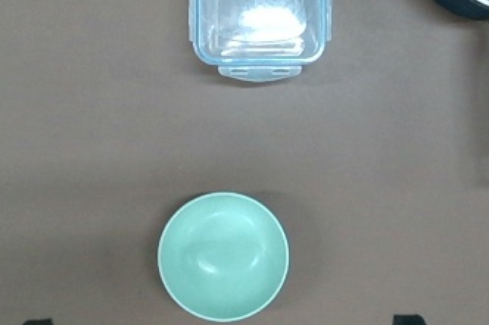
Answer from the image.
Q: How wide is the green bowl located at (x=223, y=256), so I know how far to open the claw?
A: 13.9 cm
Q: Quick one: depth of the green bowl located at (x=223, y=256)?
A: 61.9 cm
